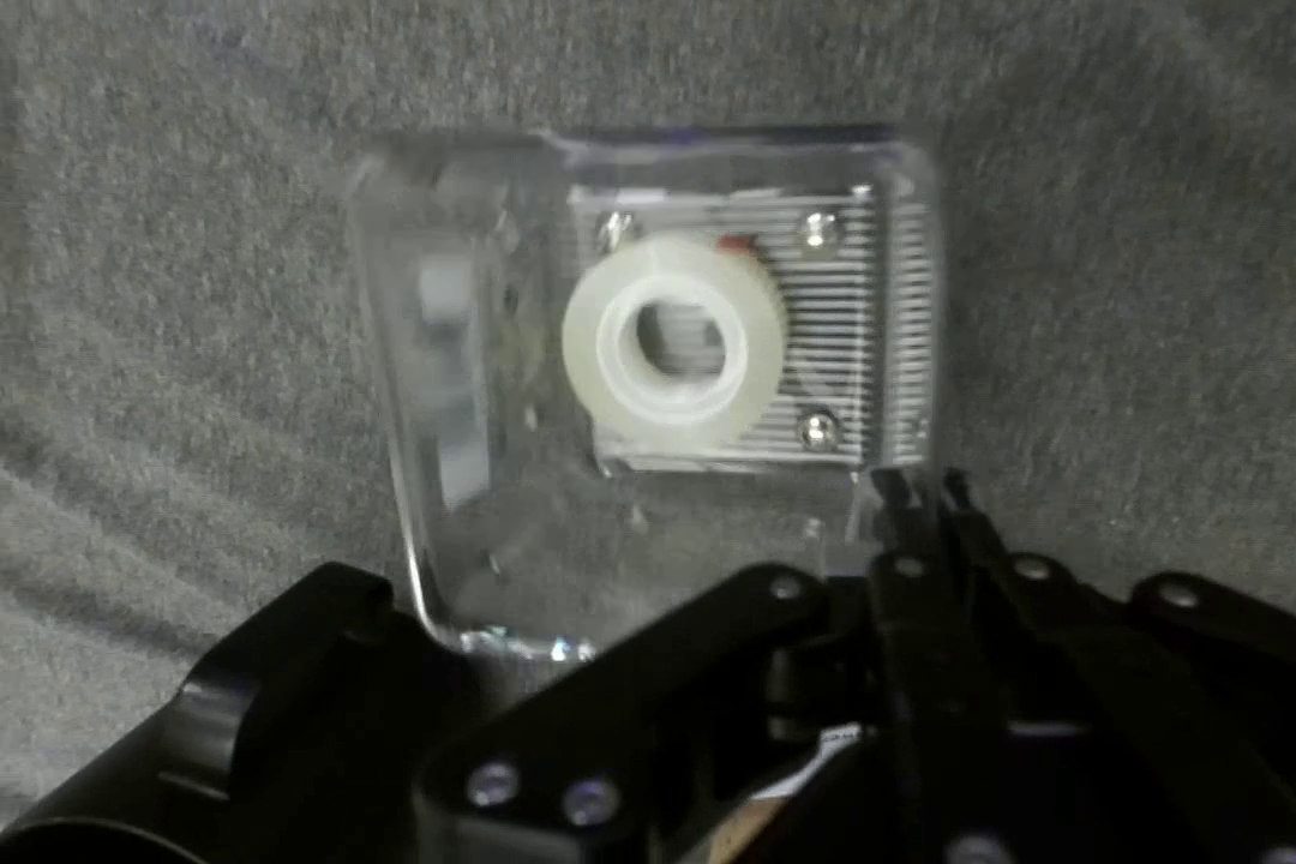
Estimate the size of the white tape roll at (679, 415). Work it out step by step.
Actual span ≈ 6.1 cm
Opposite edges: (563, 331), (784, 354)
Apparent span = √((784 - 563)² + (354 - 331)²) = 222 px
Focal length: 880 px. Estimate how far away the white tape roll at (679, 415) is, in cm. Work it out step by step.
Distance from the camera = focal length · actual span / apparent span = 880 · 6.1 / 222 = 24.2 cm
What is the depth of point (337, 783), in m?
0.22
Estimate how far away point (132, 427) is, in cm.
28.4
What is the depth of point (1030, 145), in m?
0.21
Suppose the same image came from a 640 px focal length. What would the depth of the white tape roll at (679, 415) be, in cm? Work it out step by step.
Distance from the camera = focal length · actual span / apparent span = 640 · 6.1 / 222 = 17.6 cm
